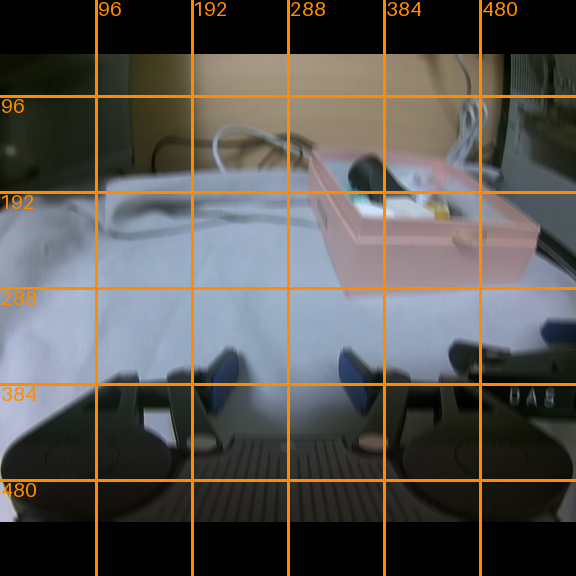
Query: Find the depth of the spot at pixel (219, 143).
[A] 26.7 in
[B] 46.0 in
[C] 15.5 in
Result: C
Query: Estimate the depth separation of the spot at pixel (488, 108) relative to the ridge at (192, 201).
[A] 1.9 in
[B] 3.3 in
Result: A
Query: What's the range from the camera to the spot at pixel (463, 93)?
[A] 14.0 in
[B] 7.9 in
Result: A
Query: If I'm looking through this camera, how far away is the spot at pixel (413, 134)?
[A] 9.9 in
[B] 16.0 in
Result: B
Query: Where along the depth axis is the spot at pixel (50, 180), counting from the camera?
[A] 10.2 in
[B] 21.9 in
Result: A
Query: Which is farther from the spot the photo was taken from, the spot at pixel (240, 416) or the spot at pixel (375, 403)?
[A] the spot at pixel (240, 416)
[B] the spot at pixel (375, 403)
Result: A
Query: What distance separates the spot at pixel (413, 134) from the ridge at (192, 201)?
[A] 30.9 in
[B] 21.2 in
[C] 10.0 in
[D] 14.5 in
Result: D
